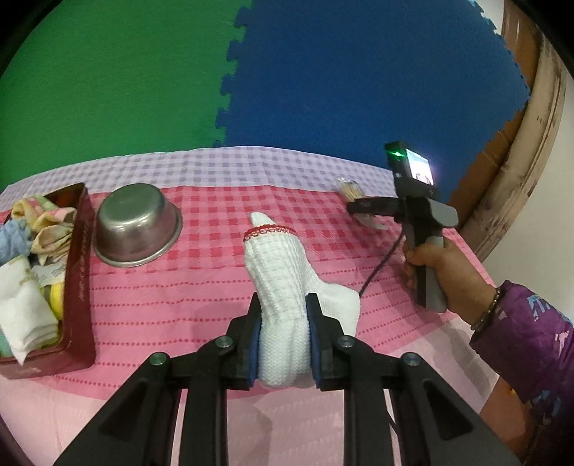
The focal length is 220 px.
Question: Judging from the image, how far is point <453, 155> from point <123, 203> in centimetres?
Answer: About 99.8 centimetres.

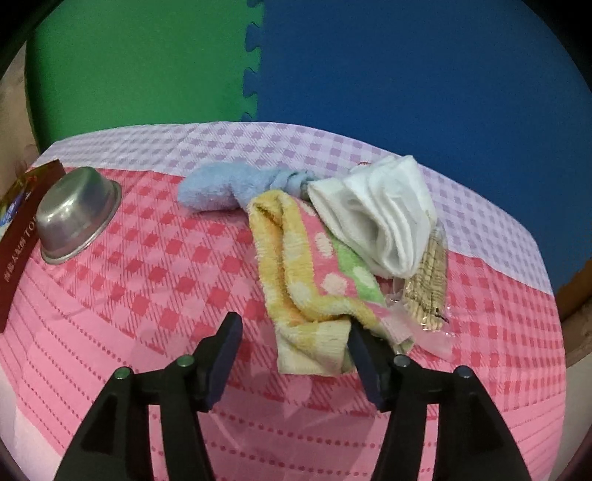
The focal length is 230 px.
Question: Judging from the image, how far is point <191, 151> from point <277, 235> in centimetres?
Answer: About 20.2 centimetres.

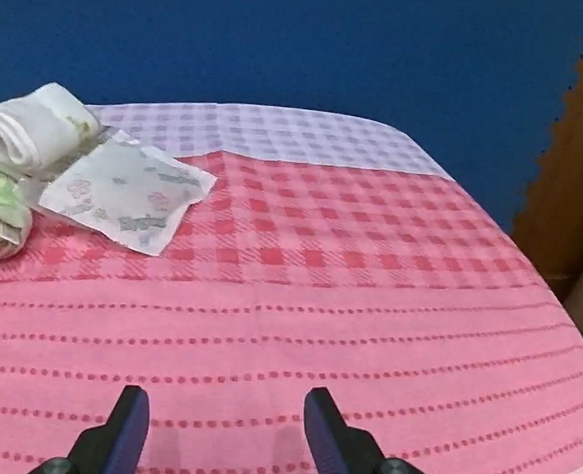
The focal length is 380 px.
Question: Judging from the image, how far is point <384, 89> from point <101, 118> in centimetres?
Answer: About 36.1 centimetres.

